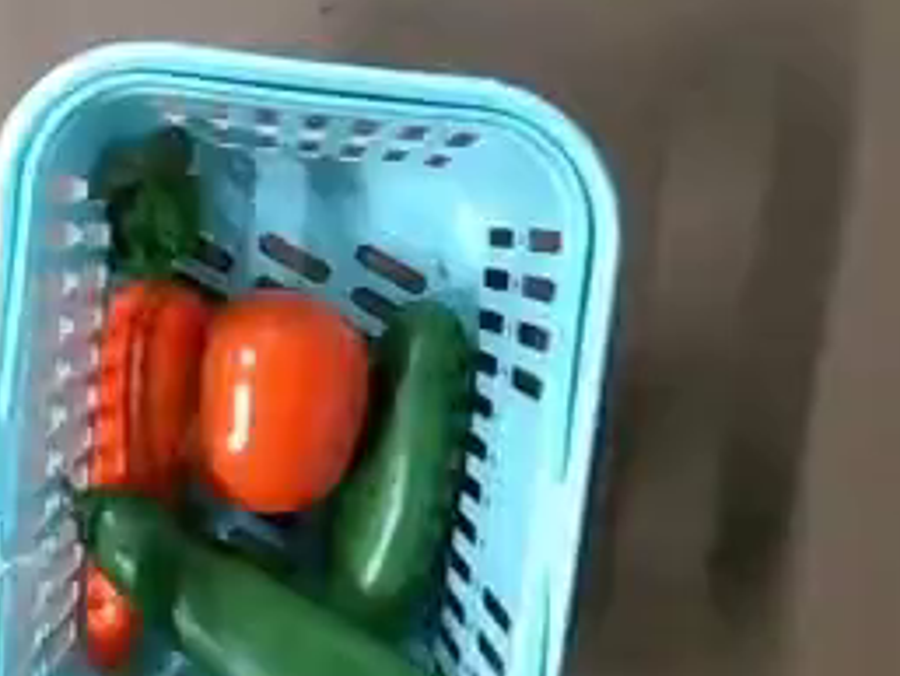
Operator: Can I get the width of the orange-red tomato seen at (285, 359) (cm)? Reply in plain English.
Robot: The orange-red tomato seen at (285, 359) has a width of 6.4 cm.
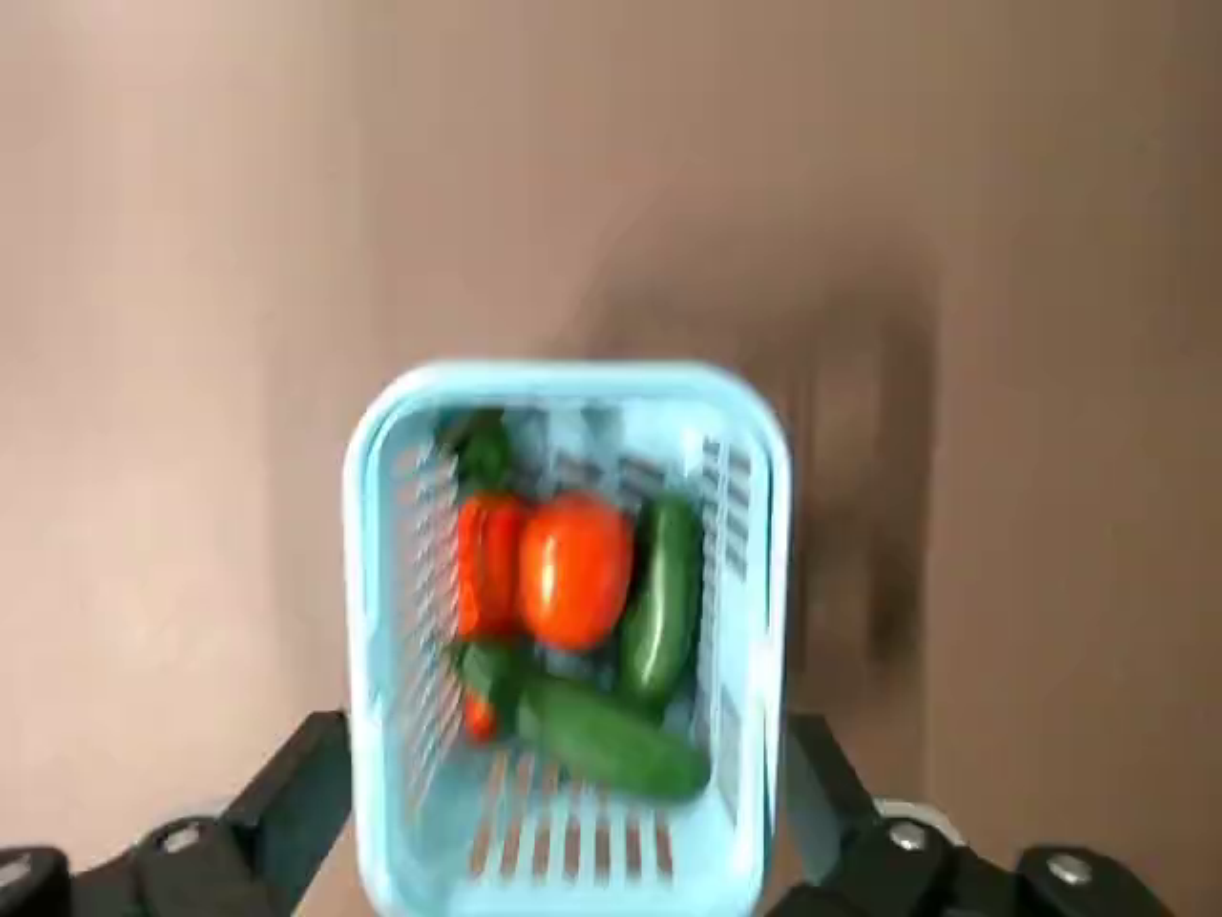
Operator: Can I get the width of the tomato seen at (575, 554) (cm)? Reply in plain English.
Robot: The tomato seen at (575, 554) has a width of 6.3 cm.
